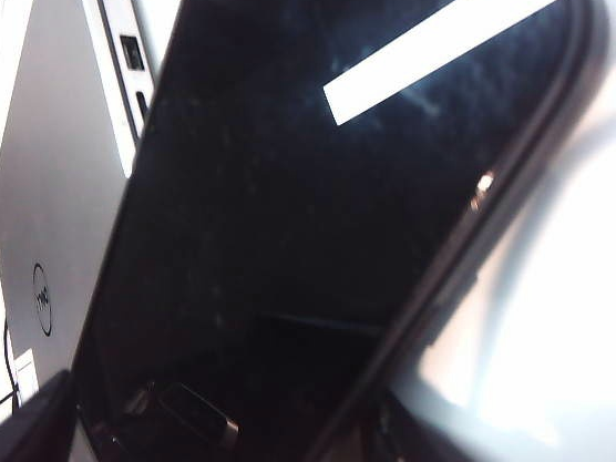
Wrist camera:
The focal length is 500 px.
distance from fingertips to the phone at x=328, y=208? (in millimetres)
41
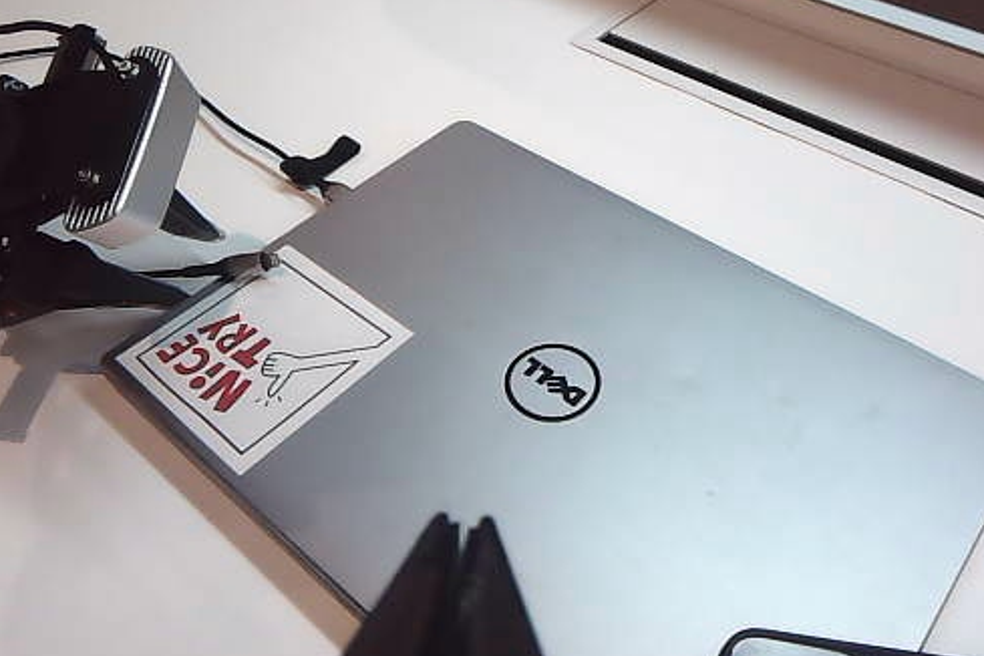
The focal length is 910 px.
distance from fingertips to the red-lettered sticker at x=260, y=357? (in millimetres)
323
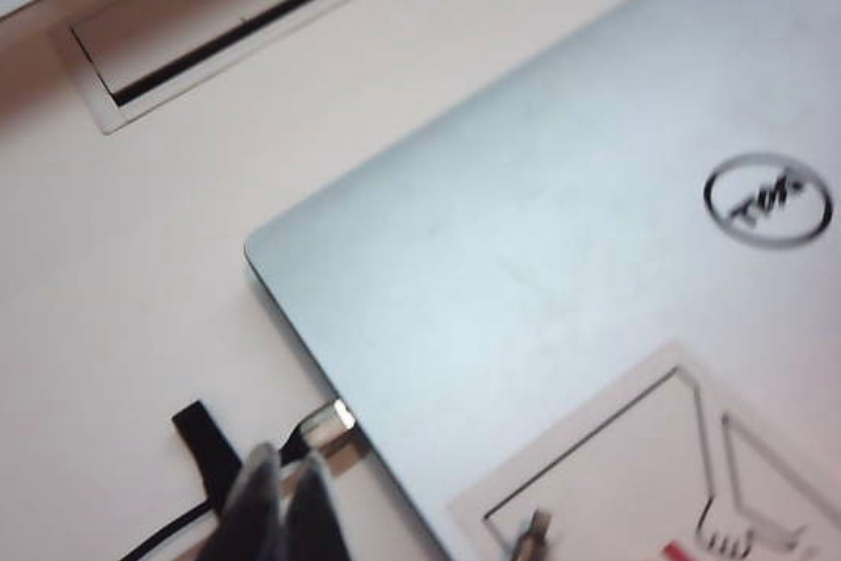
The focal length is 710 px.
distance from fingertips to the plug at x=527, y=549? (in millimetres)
129
